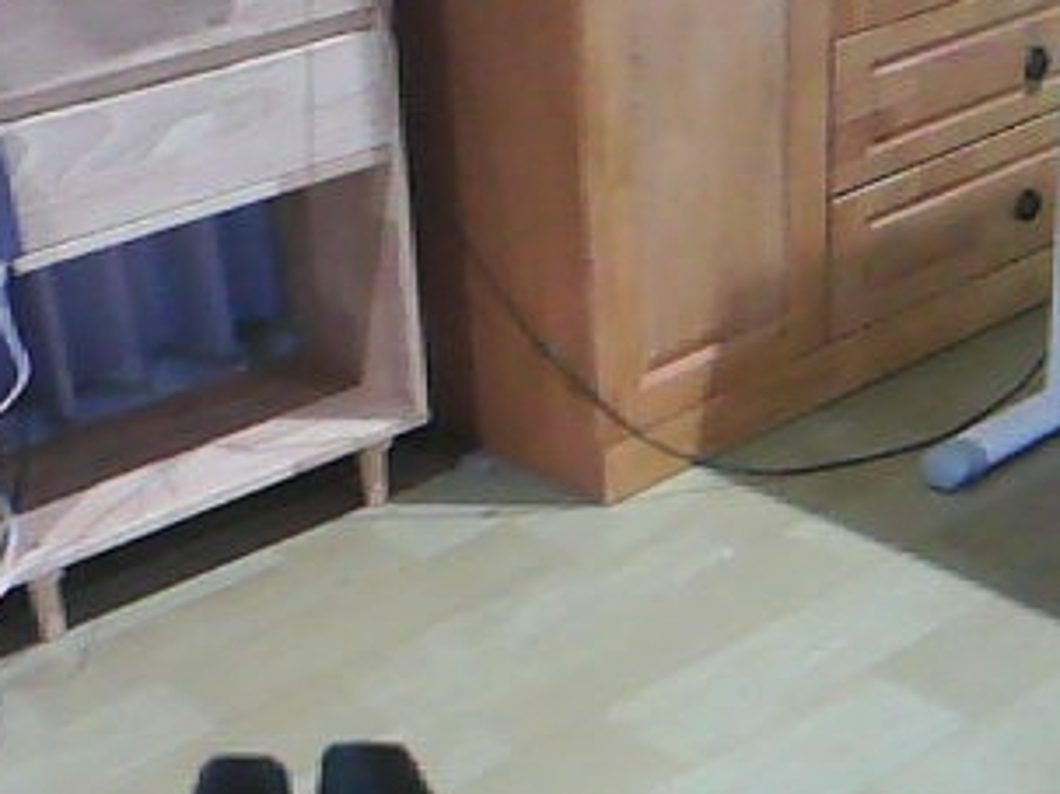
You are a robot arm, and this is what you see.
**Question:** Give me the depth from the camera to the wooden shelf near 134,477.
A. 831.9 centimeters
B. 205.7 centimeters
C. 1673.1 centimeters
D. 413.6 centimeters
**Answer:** B.

